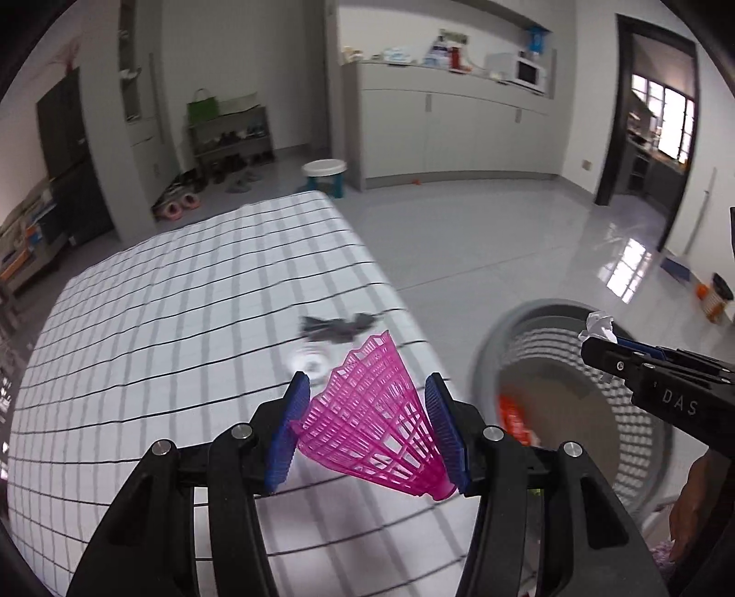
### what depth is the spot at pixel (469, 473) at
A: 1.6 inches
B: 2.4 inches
B

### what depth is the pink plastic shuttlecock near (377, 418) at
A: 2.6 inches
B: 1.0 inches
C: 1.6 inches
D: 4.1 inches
D

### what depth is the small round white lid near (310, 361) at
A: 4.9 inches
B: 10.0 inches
B

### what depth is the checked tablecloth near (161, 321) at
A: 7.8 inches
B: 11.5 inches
B

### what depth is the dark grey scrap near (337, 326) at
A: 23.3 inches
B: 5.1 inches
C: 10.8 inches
C

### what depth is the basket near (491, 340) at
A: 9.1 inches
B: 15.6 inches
A

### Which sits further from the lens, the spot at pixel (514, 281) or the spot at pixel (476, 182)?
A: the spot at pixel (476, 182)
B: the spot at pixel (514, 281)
A

